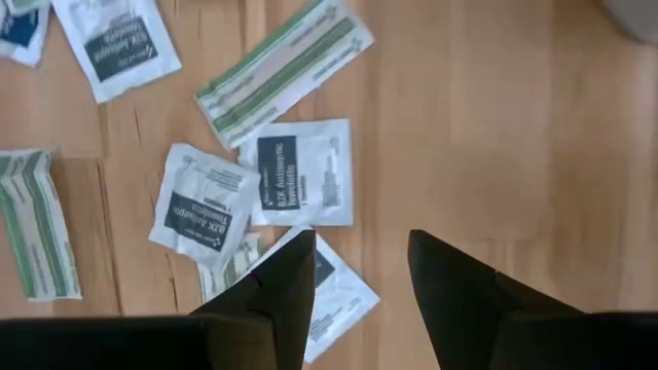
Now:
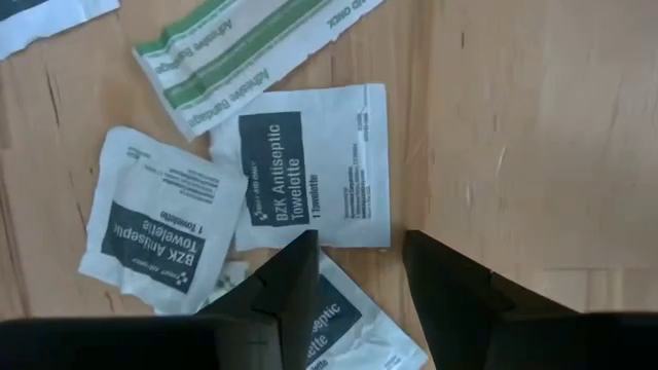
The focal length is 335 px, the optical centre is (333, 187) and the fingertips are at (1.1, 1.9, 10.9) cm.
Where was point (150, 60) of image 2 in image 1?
[204, 101]
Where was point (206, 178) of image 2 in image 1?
[234, 175]
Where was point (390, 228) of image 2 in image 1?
[353, 212]
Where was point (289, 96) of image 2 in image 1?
[290, 125]
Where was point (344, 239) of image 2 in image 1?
[323, 220]
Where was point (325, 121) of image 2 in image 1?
[311, 142]
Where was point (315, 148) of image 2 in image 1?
[304, 159]
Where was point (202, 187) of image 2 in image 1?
[231, 181]
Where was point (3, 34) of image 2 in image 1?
[112, 84]
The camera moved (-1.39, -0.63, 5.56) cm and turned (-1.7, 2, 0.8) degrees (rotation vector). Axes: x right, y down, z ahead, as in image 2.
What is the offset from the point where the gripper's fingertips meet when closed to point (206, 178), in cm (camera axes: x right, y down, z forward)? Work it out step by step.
Match in image 1: (234, 175)
Lens distortion: small
Corrected for the turn = (234, 175) rotated by (1.7, -2, -0.8) degrees = (221, 166)
Parallax in x = 221 - 206 = 15 px
Pixels from centre = 221 - 333 = -112 px
Depth = (focal length · move right - pixels from centre · move ahead) / parallax = (335 · (-1.39) - (-112) · 5.56) / 15 = (-465.65 - (-622.72)) / 15 = 157.07 / 15 = 10.5 cm
Right of the camera = (x - centre x) · depth / focal length = (206 - 333) · 10.5 / 335 = -4.0 cm
Down from the camera = (y - centre y) · depth / focal length = (178 - 187) · 10.5 / 335 = -0.3 cm
Offset = (right, down, depth) - fingertips = (-4.0, -0.3, 10.5) - (1.1, 1.9, 10.9) = (-5.1, -2.2, -0.4) cm
Would closing now pinch that exact spot? no
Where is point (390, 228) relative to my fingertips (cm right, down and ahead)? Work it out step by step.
Match in image 1: (353, 212)
Lens distortion: small
Corrected for the turn = (353, 212) rotated by (1.7, -2, -0.8) degrees = (342, 202)
Parallax in x = 342 - 390 = -48 px
Pixels from centre = 342 - 333 = 9 px
Depth = (focal length · move right - pixels from centre · move ahead) / parallax = (335 · (-1.39) - 9 · 5.56) / (-48) = (-465.65 - 50.04) / (-48) = -515.69 / (-48) = 10.7 cm
Right of the camera = (x - centre x) · depth / focal length = (390 - 333) · 10.7 / 335 = 1.8 cm
Down from the camera = (y - centre y) · depth / focal length = (228 - 187) · 10.7 / 335 = 1.3 cm
Offset = (right, down, depth) - fingertips = (1.8, 1.3, 10.7) - (1.1, 1.9, 10.9) = (0.7, -0.6, -0.2) cm
Would closing now pinch that exact spot? yes
